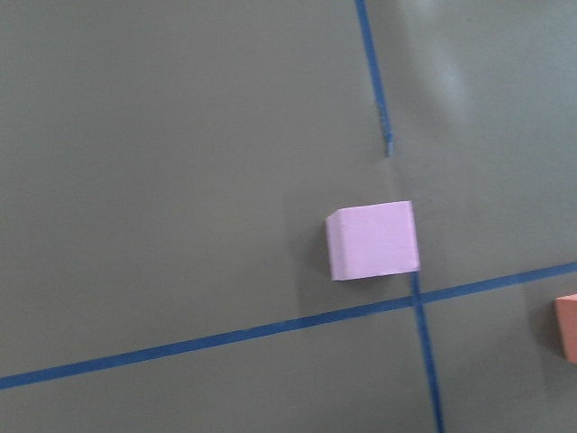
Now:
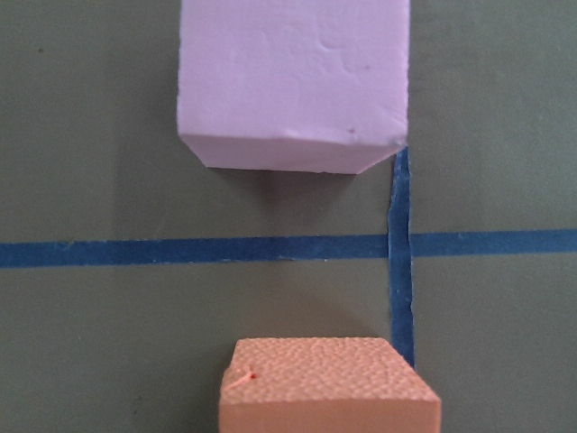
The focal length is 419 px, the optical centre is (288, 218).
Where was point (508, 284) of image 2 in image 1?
[361, 331]
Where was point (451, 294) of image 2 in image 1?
[336, 340]
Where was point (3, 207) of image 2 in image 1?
[125, 335]
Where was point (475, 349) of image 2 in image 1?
[351, 364]
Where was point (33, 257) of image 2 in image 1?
[143, 356]
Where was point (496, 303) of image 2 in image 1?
[357, 341]
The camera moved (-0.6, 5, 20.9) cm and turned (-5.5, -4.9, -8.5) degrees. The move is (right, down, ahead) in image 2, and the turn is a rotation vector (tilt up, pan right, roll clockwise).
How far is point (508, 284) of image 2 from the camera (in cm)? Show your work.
Same point in image 1: (361, 331)
Lens distortion: small
With the camera's turn undone = (361, 331) rotated by (5.5, 4.9, 8.5) degrees = (382, 303)
Parallax in x = 382 - 508 = -126 px
Pixels from centre = 382 - 288 = 94 px
Depth = (focal length * move right - pixels from centre * move ahead) / parallax = (419 * (-0.6) - 94 * 20.9) / (-126) = (-251.4 - 1964.6) / (-126) = -2216 / (-126) = 17.6 cm
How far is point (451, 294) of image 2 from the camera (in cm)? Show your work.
Same point in image 1: (336, 340)
Lens distortion: small
With the camera's turn undone = (336, 340) rotated by (5.5, 4.9, 8.5) degrees = (356, 307)
Parallax in x = 356 - 451 = -95 px
Pixels from centre = 356 - 288 = 68 px
Depth = (focal length * move right - pixels from centre * move ahead) / parallax = (419 * (-0.6) - 68 * 20.9) / (-95) = (-251.4 - 1421.2) / (-95) = -1672.6 / (-95) = 17.6 cm
